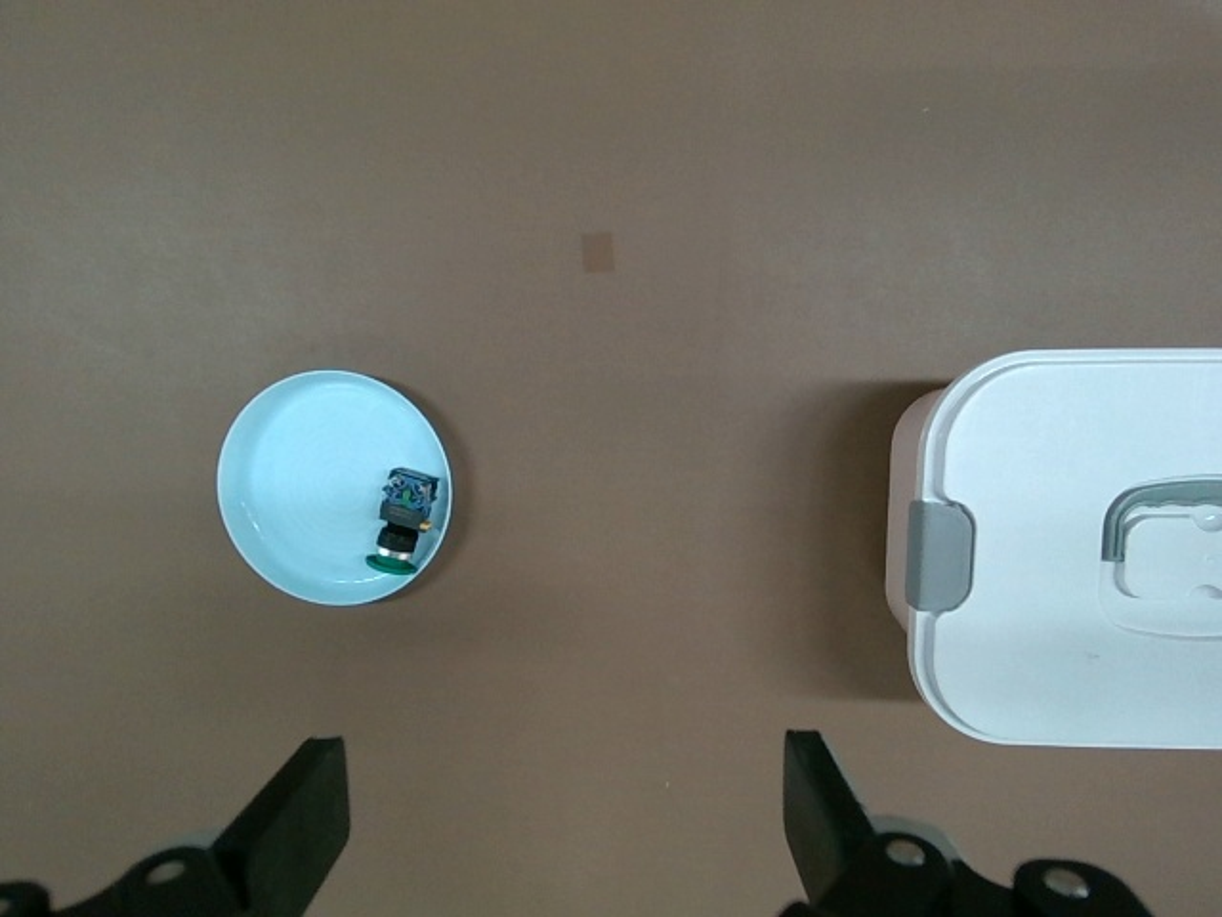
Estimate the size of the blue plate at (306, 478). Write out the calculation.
Actual size ~ 18.6 cm
Edge pixels: (216, 489), (453, 489)
Size in the image = 453 - 216 = 237 px
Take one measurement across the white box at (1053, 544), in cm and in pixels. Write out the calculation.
Actual size ~ 23.4 cm
Edge pixels: (1053, 350), (1053, 746)
Size in the image = 746 - 350 = 396 px
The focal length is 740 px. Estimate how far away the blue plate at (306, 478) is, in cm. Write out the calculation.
Distance = focal length * actual size / size in the image = 740 * 18.6 / 237 = 58.1 cm
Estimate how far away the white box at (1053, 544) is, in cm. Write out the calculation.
Distance = focal length * actual size / size in the image = 740 * 23.4 / 396 = 43.7 cm
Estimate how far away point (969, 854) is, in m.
0.609
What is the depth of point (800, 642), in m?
0.593
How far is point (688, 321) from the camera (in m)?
0.566
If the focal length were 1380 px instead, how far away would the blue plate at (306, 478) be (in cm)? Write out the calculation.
Distance = focal length * actual size / size in the image = 1380 * 18.6 / 237 = 108.3 cm
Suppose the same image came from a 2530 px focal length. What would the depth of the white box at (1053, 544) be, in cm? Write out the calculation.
Distance = focal length * actual size / size in the image = 2530 * 23.4 / 396 = 149.5 cm
